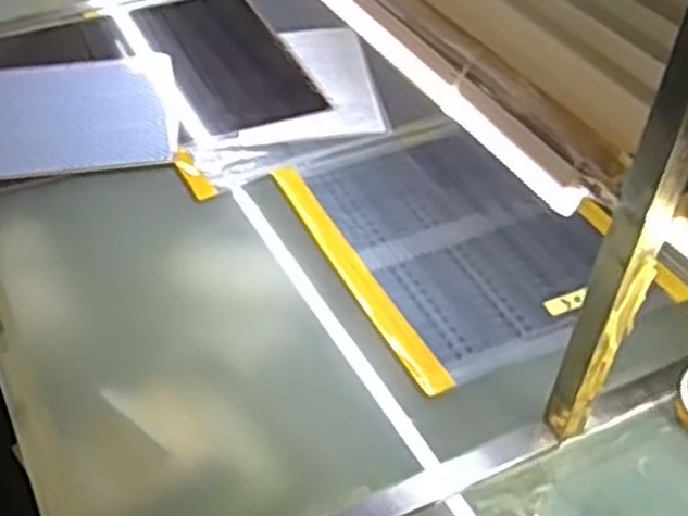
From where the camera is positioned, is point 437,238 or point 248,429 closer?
point 248,429

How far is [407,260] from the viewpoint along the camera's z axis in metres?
1.08

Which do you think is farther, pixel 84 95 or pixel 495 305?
pixel 84 95

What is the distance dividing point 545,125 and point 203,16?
108.8 centimetres

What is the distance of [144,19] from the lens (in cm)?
158.7

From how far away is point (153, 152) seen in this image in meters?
1.20

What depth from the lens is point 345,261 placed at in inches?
43.26

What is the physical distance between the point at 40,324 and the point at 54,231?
6.36 inches

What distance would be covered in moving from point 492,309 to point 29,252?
1.922ft

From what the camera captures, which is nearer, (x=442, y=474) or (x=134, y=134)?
(x=442, y=474)

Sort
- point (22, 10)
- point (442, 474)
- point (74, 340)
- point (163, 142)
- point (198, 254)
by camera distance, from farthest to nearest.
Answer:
point (22, 10) → point (163, 142) → point (198, 254) → point (74, 340) → point (442, 474)

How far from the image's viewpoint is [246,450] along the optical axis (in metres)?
0.91

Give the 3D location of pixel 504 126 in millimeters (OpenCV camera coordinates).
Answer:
(146, -120, 805)

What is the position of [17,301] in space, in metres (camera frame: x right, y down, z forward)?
(-0.398, 0.053, 1.006)

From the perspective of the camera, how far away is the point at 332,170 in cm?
119.8

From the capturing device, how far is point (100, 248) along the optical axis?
109.1cm

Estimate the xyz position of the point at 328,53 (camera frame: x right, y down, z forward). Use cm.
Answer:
(-2.6, -33.5, 141.0)

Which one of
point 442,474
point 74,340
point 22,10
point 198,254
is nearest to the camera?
point 442,474

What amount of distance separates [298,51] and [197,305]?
1.812ft

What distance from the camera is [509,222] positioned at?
1136 millimetres

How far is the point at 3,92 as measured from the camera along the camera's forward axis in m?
1.28

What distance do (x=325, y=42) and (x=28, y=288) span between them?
673 millimetres

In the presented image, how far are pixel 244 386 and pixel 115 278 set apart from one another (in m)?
0.23
